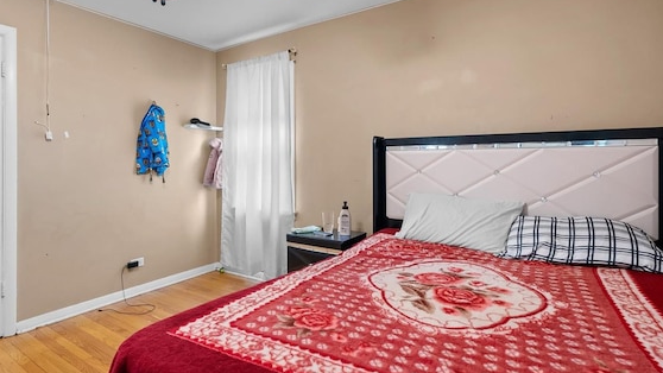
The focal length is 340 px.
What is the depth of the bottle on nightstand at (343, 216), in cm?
290.4
